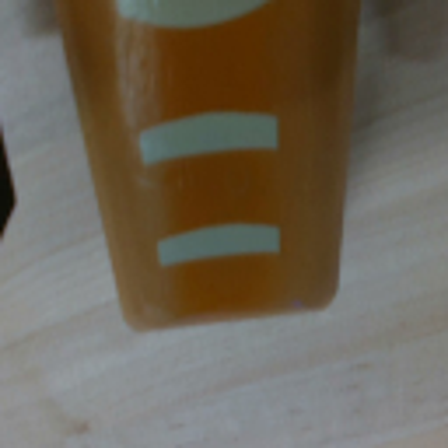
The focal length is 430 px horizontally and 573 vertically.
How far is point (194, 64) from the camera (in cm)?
6.6
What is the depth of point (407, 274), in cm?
11.4
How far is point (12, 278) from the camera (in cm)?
11.1
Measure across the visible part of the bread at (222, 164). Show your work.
Real size: about 4.8 cm
Edge pixels: (89, 164), (344, 164)
Size in pixels = 344 - 89 = 255 px
